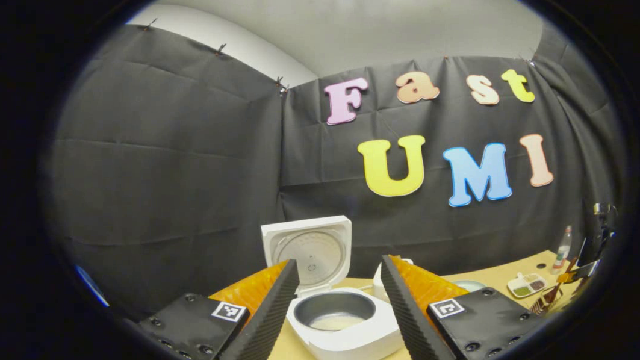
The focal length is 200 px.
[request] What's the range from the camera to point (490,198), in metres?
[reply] ~0.623 metres
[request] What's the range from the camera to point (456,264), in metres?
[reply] ~0.665 metres
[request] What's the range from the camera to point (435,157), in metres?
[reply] ~0.802 metres
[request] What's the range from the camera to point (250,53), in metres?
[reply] ~1.658 metres
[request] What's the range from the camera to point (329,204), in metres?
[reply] ~1.046 metres
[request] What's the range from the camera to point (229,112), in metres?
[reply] ~0.944 metres
